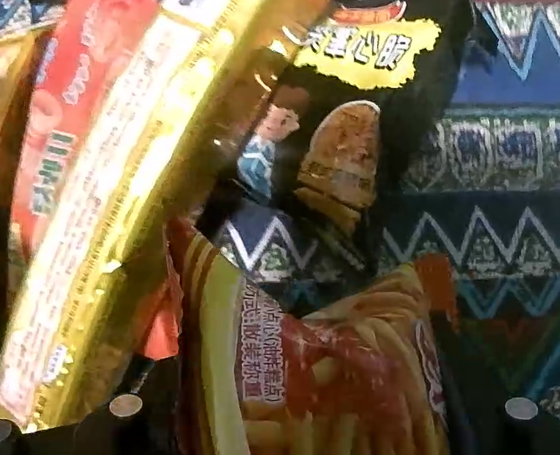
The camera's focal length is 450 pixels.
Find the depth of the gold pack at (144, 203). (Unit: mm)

about 116 millimetres

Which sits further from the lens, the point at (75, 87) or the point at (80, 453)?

the point at (75, 87)

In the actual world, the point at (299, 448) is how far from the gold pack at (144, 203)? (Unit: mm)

about 72 millimetres

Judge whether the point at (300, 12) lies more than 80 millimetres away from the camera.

yes

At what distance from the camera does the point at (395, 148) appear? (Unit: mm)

about 120 millimetres

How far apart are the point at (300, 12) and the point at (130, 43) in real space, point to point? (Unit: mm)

about 70 millimetres

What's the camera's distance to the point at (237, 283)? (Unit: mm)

about 97 millimetres

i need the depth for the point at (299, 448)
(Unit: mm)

about 80 millimetres

